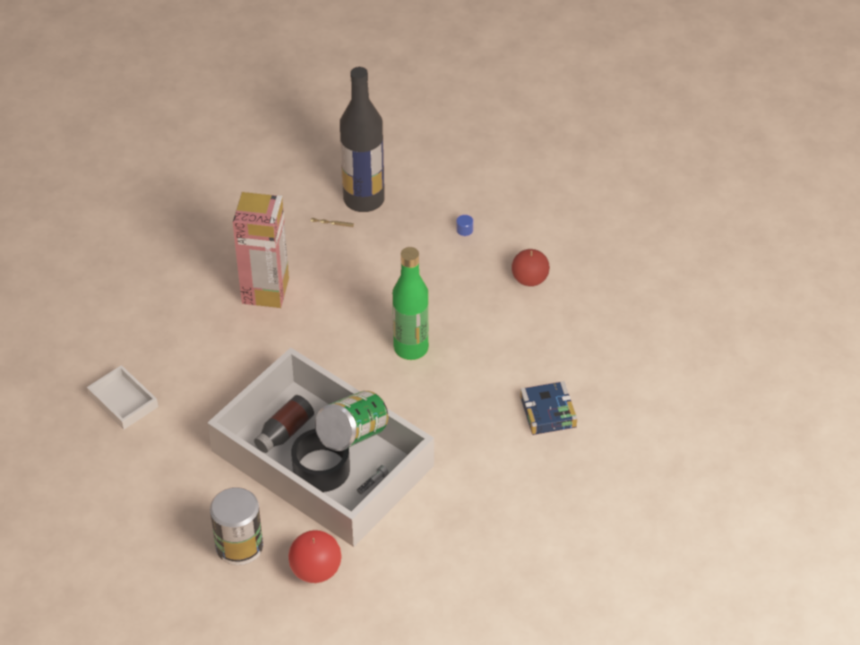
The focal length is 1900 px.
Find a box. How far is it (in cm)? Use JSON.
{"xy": [261, 249], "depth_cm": 316.8}
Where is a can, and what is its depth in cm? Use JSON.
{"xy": [351, 420], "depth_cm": 293.4}
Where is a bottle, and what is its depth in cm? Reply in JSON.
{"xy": [284, 423], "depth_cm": 305.3}
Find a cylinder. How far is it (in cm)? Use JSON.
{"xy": [464, 225], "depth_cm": 336.8}
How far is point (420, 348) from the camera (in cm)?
318.2
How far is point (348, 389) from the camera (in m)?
3.062
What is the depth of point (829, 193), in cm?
345.6
